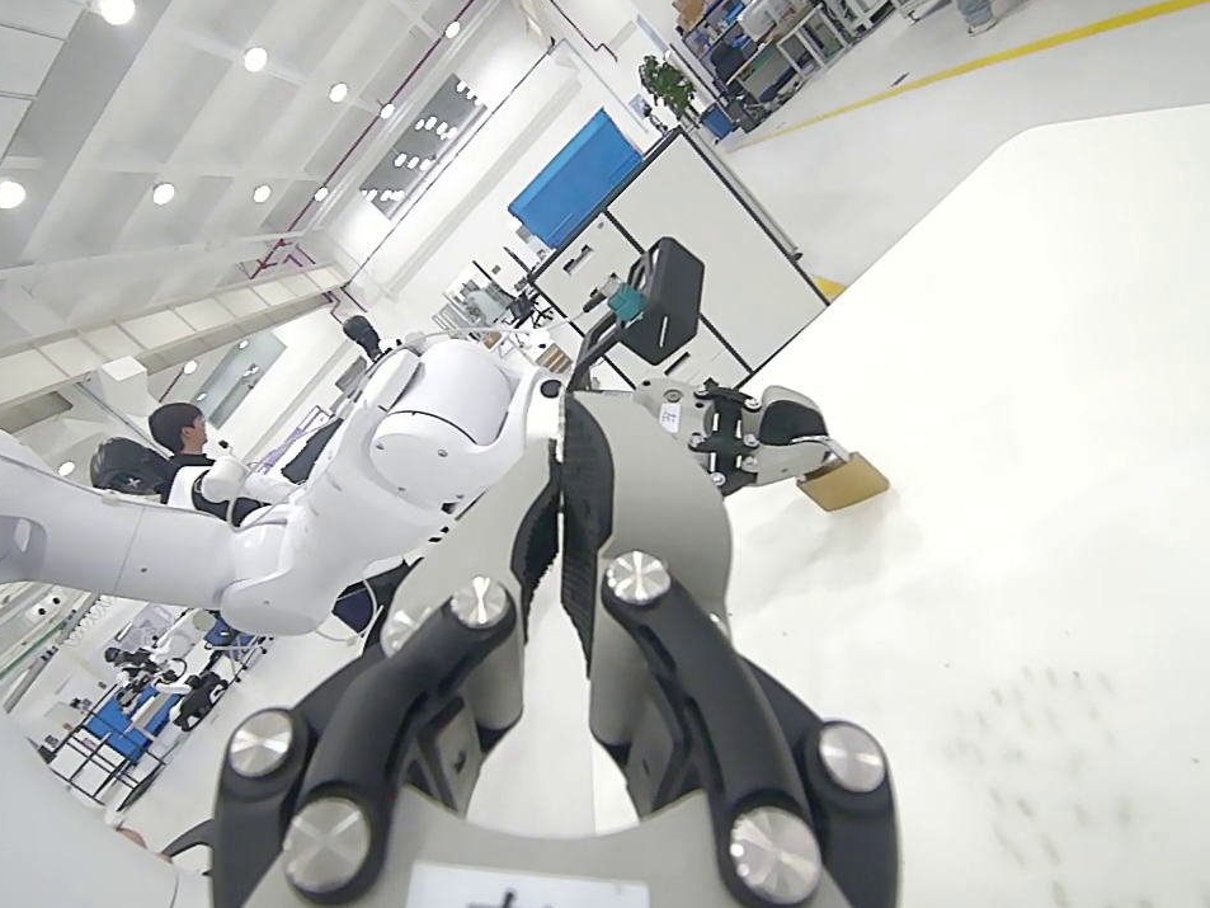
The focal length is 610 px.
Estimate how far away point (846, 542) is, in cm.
36.9
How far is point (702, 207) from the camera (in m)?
2.222
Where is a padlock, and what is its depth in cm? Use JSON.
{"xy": [843, 479], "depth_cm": 37.7}
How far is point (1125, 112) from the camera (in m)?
1.797
